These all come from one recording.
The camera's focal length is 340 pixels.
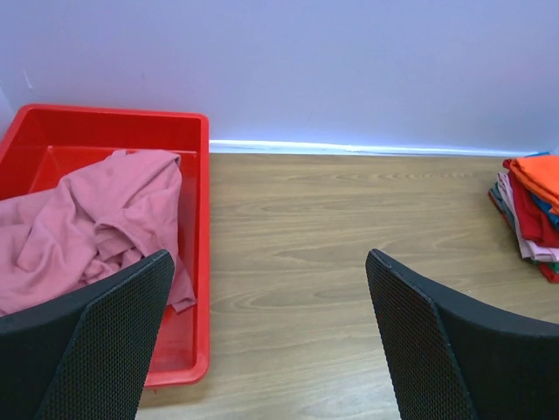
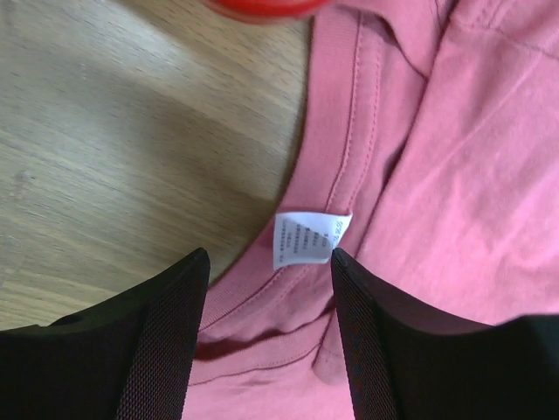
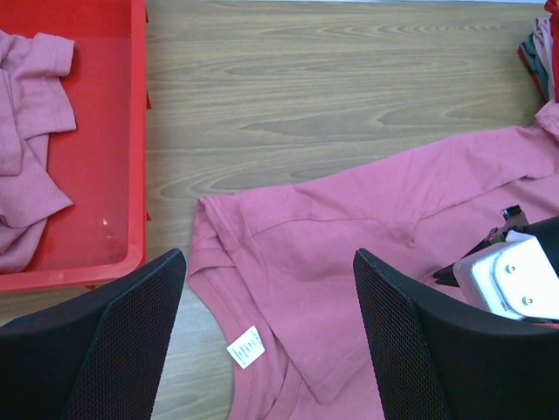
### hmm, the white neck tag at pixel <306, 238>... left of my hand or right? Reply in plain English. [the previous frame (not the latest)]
Easy: right.

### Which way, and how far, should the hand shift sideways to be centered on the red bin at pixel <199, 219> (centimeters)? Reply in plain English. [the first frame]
Looks like 10.5 centimeters left.

